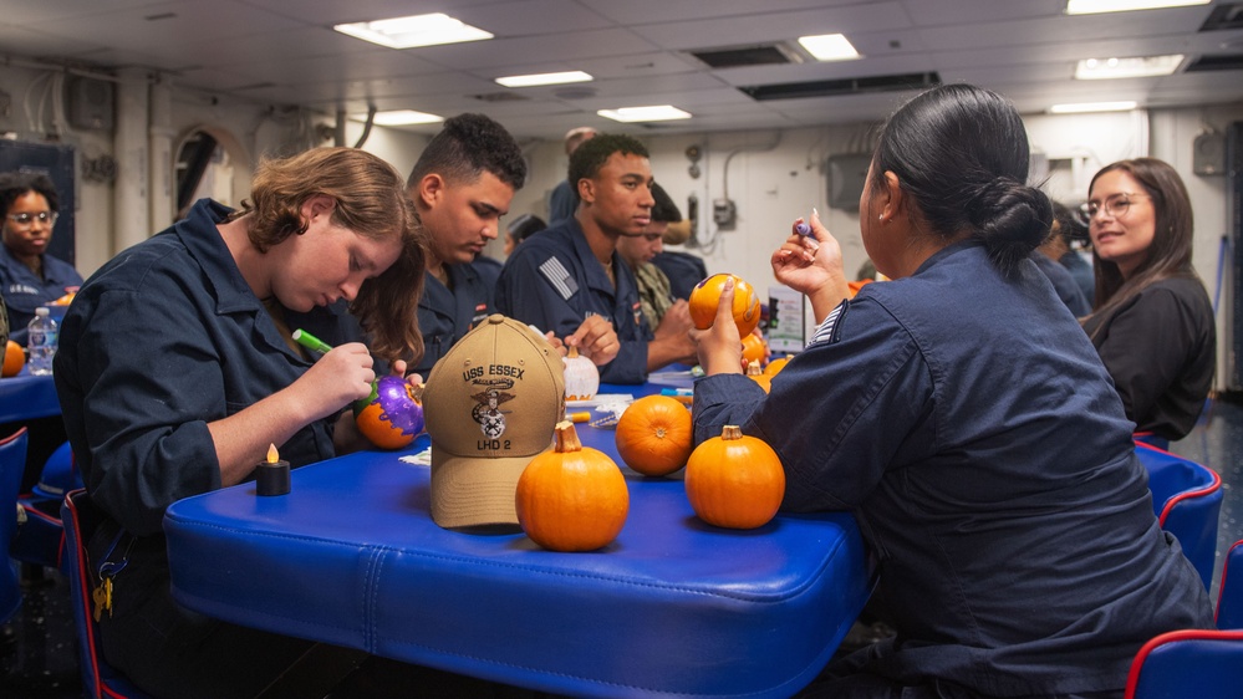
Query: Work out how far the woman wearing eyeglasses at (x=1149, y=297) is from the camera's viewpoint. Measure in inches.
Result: 113.1 in.
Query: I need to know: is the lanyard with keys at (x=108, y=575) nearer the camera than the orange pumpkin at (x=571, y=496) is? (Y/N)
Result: N.
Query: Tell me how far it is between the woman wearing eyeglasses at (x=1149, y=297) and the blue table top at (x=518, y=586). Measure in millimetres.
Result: 1887 mm.
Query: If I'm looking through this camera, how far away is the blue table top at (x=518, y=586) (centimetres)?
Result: 147.1 cm.
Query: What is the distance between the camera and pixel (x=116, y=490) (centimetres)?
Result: 181.0 cm.
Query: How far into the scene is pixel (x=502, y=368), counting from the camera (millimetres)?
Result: 1669 mm.
